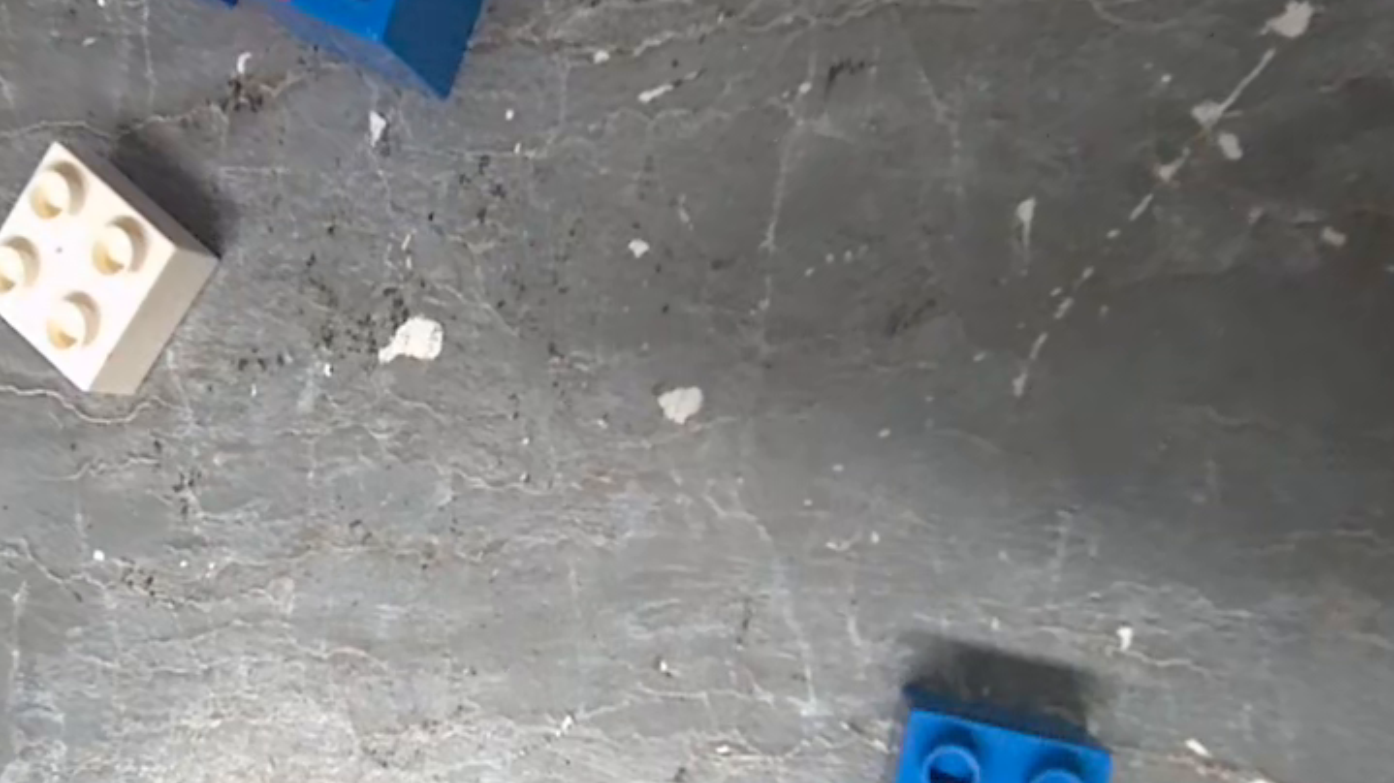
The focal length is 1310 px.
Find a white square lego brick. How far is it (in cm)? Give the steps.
Position in the image: (90, 274)
Edges: (8, 222), (174, 328)
Size in the image = √((174 − 8)² + (328 − 222)²) = 197 px
Actual size ≈ 3.6 cm
Depth = focal length × actual size / size in the image = 1310 × 3.6 / 197 = 23.9 cm
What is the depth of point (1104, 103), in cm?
21.8
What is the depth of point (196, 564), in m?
0.261
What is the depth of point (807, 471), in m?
0.232
